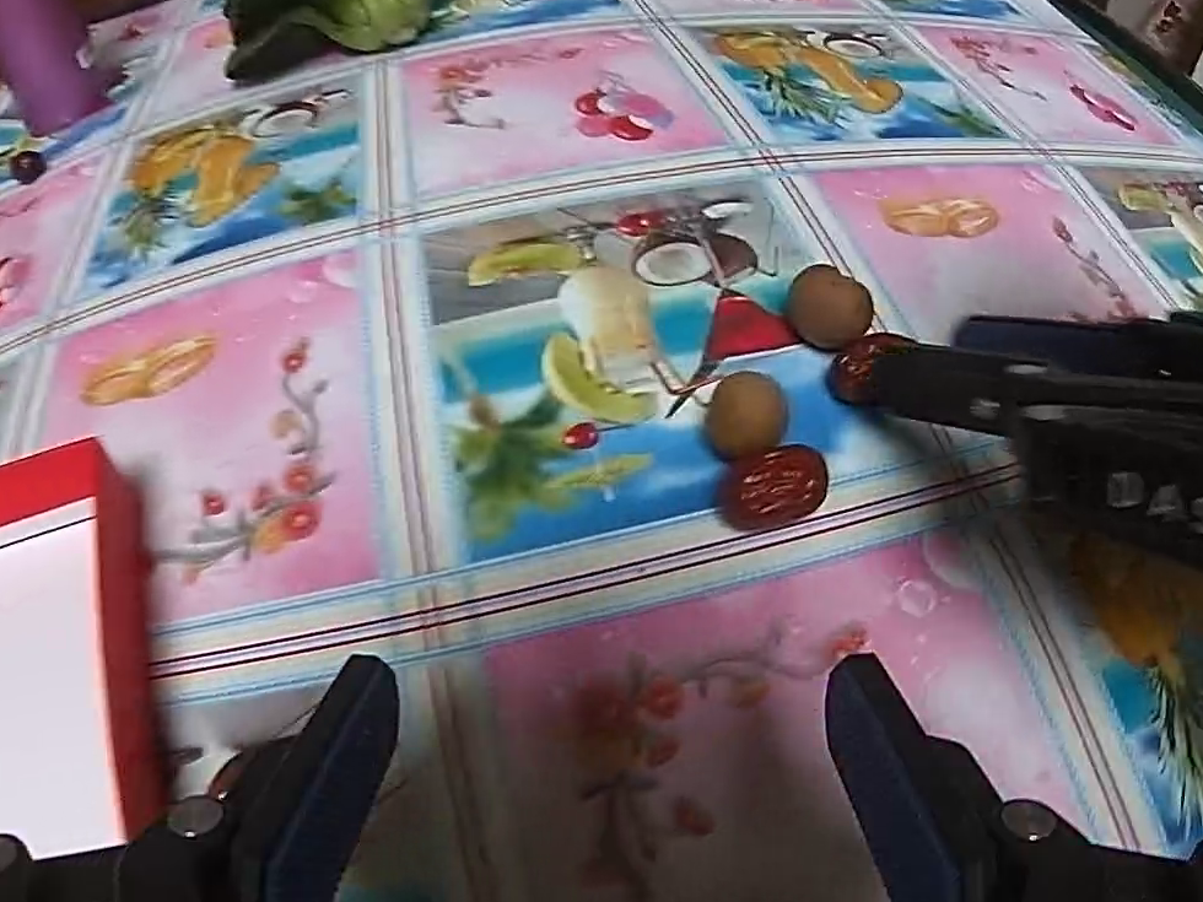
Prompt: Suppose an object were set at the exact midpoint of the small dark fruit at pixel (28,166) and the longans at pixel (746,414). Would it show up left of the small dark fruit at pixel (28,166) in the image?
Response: No.

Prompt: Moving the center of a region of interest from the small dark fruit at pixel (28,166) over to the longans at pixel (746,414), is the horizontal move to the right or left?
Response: Right.

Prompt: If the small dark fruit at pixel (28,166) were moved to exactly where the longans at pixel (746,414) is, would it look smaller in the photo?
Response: No.

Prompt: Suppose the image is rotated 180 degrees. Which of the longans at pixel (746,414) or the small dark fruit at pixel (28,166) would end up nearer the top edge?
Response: The longans.

